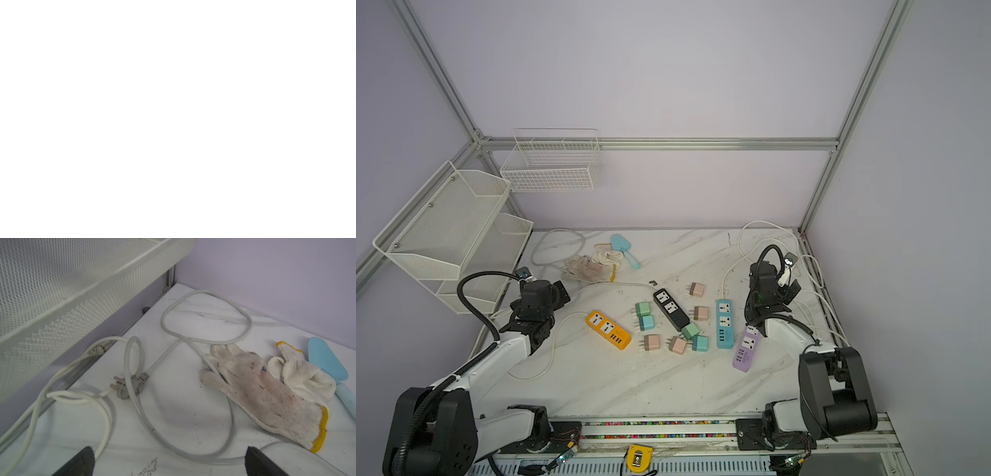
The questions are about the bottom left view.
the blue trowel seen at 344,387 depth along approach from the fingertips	16 cm
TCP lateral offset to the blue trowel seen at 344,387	30 cm right
